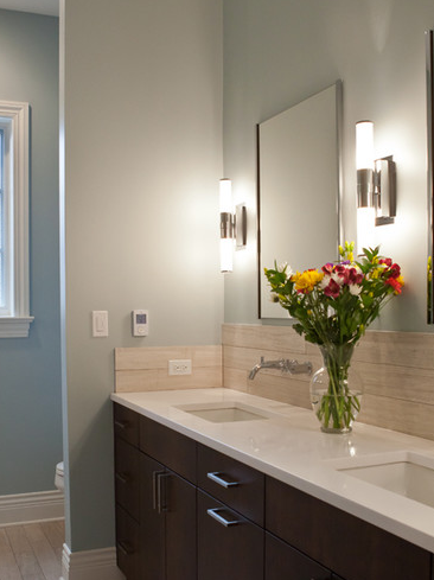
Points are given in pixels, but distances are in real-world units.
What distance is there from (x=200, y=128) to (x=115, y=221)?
604 mm

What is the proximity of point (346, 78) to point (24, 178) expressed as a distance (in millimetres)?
2132

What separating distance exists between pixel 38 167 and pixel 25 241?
43cm

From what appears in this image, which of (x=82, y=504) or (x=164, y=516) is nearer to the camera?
(x=164, y=516)

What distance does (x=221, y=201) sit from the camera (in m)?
3.03

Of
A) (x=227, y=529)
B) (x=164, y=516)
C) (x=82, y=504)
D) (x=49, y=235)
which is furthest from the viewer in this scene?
(x=49, y=235)

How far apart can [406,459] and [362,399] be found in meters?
0.48

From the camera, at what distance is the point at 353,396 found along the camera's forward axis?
2022 mm

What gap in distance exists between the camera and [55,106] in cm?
393

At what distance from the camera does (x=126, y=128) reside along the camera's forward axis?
10.0ft

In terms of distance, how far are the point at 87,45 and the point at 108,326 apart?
3.98 ft

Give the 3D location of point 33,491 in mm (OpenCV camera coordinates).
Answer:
(-1041, 1145, 3800)

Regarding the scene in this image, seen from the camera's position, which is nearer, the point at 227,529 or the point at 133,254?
the point at 227,529

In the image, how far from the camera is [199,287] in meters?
3.16

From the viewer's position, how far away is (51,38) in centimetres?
393

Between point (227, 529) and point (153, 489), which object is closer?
point (227, 529)

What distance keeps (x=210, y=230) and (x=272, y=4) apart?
0.98 meters

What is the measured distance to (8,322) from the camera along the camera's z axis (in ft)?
12.4

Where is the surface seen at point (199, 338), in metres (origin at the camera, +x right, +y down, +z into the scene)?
(-0.08, 0.23, 3.16)

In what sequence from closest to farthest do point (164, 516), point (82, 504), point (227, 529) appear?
point (227, 529), point (164, 516), point (82, 504)

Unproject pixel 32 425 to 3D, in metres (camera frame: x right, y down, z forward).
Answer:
(-1.05, 0.77, 3.82)

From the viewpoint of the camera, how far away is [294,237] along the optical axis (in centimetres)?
261

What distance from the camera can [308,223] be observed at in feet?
8.24
